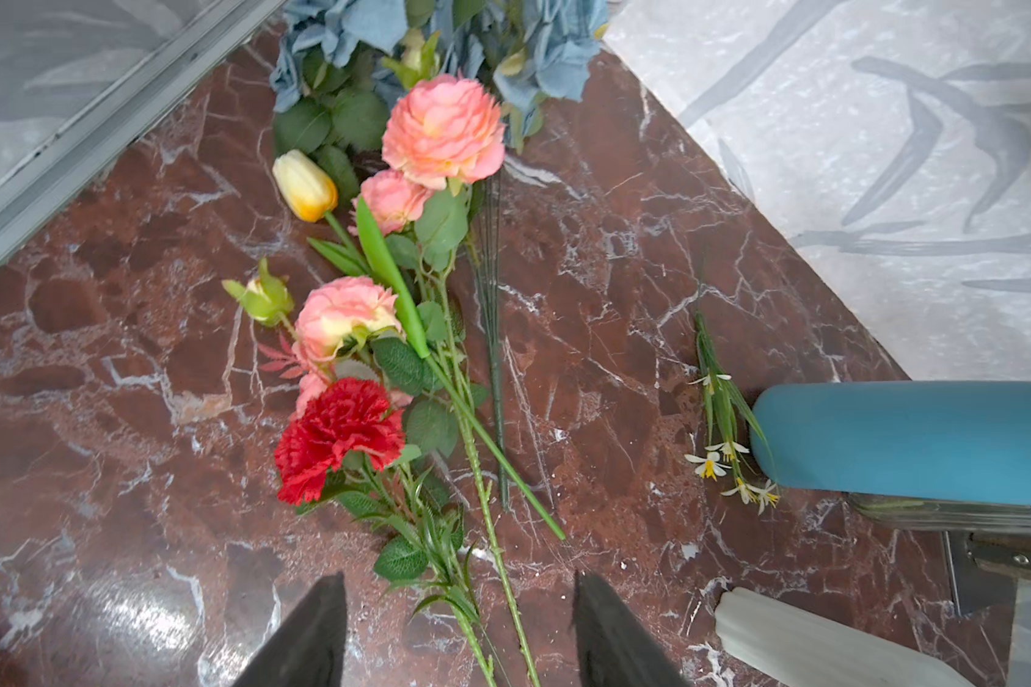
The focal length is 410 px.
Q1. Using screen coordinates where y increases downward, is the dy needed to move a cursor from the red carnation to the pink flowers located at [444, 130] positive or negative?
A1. Negative

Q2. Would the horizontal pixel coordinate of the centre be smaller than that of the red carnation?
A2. No

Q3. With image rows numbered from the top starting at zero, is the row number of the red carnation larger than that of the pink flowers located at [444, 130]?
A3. Yes

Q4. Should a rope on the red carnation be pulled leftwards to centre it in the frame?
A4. No

